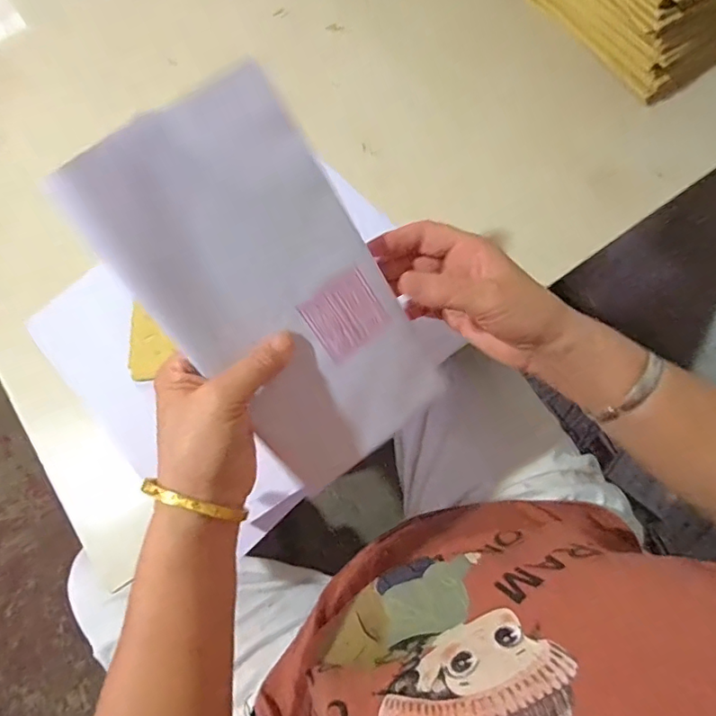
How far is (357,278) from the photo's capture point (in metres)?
0.323

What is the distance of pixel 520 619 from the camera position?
0.261 m

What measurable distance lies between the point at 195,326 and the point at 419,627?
0.235 meters

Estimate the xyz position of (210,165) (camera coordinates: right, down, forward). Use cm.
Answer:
(-7.9, -10.3, 27.0)

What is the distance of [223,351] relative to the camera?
306mm

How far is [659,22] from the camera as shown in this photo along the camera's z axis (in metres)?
0.455

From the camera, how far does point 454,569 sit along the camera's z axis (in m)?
0.344

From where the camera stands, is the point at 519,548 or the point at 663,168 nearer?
the point at 519,548

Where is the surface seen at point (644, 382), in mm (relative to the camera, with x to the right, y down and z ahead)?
(191, 16, 337)

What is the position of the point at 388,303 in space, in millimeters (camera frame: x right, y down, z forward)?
(20, -36, 337)

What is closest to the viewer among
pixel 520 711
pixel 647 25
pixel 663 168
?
pixel 520 711

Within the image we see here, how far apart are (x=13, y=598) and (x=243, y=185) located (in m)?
1.223

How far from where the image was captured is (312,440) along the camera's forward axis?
1.142 ft

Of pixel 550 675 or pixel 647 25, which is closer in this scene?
pixel 550 675

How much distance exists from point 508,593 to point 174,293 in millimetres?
253

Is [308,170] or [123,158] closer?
[123,158]

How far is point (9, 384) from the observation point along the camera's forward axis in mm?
468

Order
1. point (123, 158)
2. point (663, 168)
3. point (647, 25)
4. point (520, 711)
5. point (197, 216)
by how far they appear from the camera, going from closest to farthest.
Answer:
point (520, 711) → point (123, 158) → point (197, 216) → point (647, 25) → point (663, 168)

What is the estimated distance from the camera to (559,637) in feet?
0.785

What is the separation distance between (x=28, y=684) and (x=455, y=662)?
3.588 ft

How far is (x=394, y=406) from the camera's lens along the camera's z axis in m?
0.359

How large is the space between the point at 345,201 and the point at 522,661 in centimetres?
40.9

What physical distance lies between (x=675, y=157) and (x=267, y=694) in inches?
25.81
